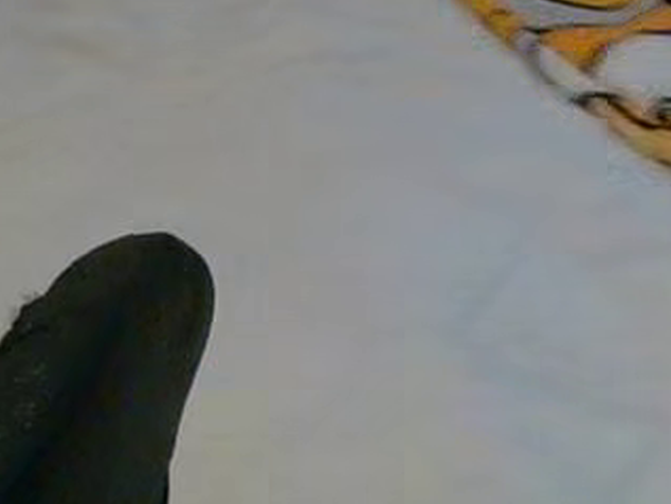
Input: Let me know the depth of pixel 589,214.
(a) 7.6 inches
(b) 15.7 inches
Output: b
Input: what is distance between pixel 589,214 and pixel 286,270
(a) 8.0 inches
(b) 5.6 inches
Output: b
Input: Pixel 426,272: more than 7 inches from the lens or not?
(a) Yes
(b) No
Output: a
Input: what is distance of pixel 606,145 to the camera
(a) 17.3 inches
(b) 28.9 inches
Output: a
